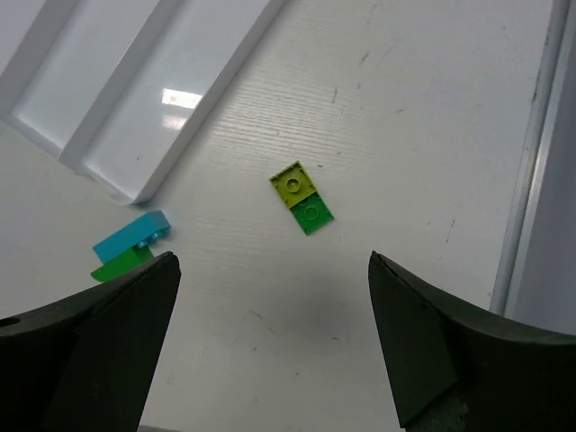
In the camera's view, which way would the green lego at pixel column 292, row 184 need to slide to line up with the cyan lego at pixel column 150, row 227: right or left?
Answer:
Left
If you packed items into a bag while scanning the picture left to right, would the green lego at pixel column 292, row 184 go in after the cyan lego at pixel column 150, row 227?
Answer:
Yes
